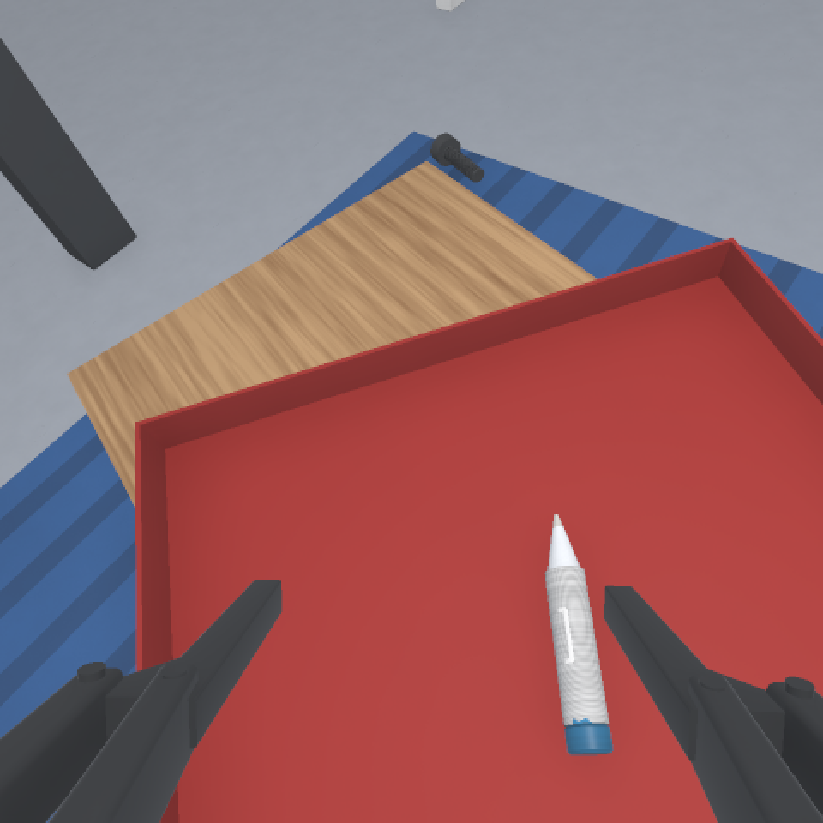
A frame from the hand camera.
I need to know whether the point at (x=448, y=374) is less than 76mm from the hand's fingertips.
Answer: no
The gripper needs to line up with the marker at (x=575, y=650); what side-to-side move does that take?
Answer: right 4.9cm
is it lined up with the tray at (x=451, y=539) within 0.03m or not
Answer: yes
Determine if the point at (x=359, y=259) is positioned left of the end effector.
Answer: yes
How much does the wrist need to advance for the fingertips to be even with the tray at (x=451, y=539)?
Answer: 10.6cm
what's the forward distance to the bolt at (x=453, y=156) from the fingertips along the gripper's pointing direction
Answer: 26.0cm
